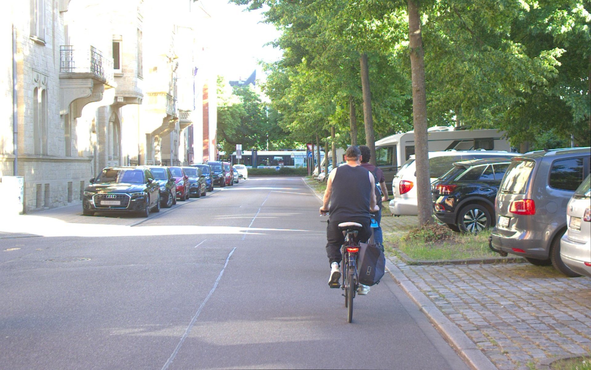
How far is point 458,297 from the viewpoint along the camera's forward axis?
1187cm

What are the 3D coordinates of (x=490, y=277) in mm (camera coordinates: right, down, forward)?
(2572, 1245, 13782)

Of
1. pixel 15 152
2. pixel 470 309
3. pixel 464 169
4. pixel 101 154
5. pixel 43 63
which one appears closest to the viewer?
pixel 470 309

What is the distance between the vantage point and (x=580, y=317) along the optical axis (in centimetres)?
1022

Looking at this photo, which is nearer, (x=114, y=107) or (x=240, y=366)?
(x=240, y=366)

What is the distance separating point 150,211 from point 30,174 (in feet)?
11.9

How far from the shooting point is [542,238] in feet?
44.2

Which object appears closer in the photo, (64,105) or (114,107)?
(64,105)

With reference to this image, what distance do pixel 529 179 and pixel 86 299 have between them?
6.02 m

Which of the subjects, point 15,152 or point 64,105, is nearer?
point 15,152

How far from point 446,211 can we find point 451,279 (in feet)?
26.0

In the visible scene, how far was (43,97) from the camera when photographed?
107 ft

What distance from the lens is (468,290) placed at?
1254 centimetres

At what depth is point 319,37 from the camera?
32.4 meters

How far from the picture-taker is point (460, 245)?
17.5 m

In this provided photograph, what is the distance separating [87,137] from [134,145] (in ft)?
44.2

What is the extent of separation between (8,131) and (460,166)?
14.1 m

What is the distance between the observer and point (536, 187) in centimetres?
1356

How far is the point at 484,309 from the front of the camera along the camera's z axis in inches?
430

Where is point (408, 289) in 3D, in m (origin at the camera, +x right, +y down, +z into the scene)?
(1.43, 1.33, 13.06)

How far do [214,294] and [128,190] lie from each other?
18.8m

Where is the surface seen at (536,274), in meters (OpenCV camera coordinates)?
(3.22, 1.23, 13.94)

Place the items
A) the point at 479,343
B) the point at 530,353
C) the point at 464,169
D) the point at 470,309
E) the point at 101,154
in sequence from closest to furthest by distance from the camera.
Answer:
the point at 530,353 < the point at 479,343 < the point at 470,309 < the point at 464,169 < the point at 101,154
